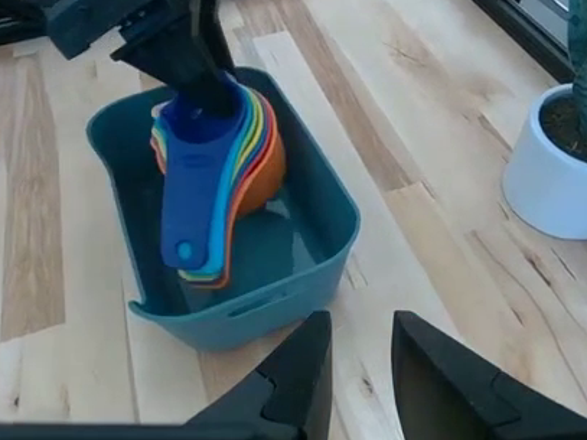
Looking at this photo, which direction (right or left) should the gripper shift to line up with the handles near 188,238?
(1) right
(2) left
2
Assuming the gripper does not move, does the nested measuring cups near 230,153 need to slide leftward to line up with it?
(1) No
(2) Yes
1
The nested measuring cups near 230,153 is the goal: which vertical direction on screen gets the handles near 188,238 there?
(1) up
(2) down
1
